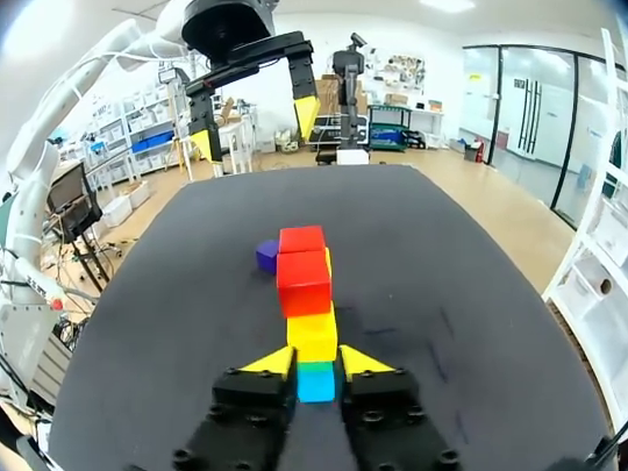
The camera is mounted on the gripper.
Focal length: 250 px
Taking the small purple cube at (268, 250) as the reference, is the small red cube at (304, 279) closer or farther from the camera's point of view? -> closer
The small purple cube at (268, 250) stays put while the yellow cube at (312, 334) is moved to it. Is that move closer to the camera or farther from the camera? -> farther
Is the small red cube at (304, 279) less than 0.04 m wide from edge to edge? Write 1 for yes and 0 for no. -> 1
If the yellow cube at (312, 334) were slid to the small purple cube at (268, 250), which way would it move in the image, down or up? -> up
